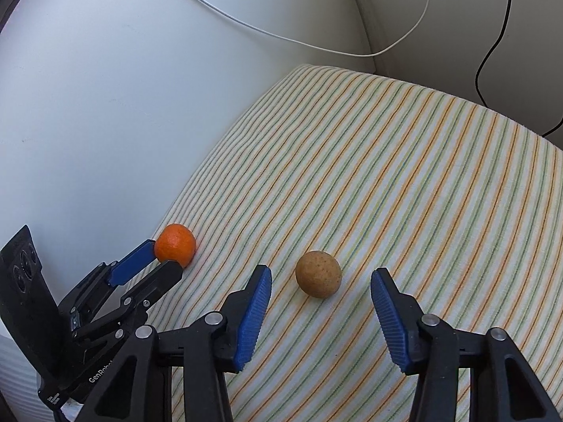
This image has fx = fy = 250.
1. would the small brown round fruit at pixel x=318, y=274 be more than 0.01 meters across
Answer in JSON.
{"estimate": true}
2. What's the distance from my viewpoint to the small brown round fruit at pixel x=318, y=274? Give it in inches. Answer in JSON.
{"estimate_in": 4.5}
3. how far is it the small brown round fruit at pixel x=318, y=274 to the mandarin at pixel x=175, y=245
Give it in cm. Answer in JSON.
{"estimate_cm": 11.4}
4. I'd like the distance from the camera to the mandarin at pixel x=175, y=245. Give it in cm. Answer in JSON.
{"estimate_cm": 15.7}
